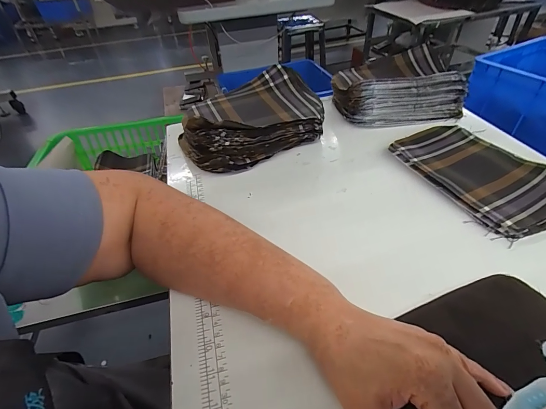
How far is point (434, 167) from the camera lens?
410 millimetres

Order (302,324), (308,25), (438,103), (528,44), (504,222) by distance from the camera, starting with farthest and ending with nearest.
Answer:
1. (308,25)
2. (528,44)
3. (438,103)
4. (504,222)
5. (302,324)

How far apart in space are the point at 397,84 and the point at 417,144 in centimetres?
10.8

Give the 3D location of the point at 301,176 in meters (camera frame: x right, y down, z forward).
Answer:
(0.041, -0.041, 0.424)

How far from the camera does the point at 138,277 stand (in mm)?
601

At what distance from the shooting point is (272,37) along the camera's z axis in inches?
64.69

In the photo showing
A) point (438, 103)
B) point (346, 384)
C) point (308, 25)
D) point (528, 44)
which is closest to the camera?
point (346, 384)

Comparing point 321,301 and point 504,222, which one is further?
point 504,222

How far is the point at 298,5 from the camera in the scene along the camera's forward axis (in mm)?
1528

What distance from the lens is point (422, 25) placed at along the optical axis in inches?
62.35

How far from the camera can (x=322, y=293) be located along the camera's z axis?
0.767 ft

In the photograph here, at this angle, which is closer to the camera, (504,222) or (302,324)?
(302,324)

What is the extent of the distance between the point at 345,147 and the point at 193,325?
1.138 ft

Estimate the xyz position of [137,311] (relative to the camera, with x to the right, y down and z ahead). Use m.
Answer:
(-0.488, 0.383, 1.060)

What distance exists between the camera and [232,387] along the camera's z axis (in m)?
0.238

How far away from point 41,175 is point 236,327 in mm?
210

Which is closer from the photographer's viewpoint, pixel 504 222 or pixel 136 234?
pixel 136 234

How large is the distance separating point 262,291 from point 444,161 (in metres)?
0.343

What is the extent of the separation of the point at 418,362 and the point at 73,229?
0.870 ft

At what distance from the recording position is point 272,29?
1.597 m

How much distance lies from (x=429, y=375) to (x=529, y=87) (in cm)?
97.3

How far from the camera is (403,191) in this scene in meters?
0.396

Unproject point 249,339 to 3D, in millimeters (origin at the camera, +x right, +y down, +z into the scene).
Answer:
(-21, 121, 265)
